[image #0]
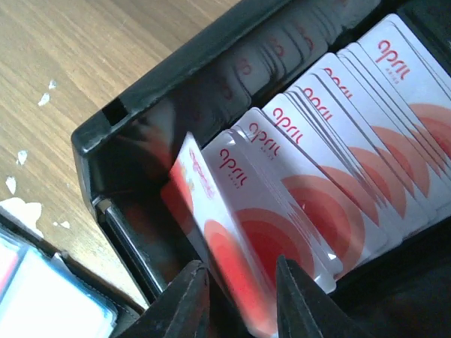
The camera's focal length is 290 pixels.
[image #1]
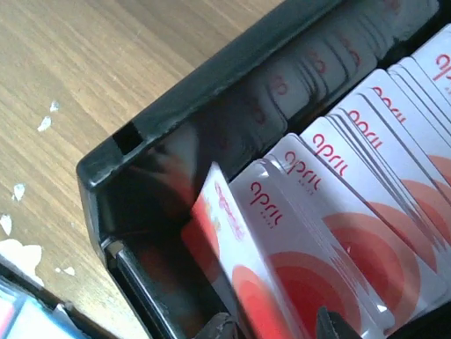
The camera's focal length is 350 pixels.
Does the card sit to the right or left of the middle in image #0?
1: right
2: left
1
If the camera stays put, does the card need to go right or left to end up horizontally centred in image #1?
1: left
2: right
1
